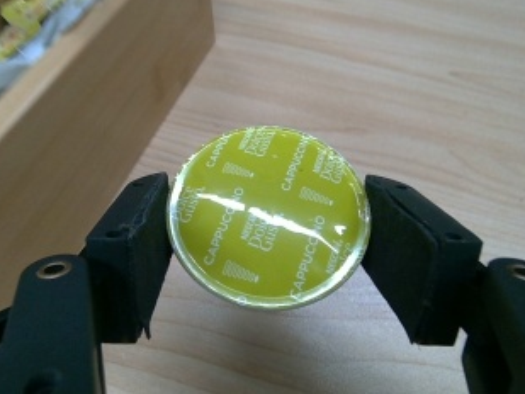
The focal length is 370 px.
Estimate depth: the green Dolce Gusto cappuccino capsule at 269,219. 81 mm.
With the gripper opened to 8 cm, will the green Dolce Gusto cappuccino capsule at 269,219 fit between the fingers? yes
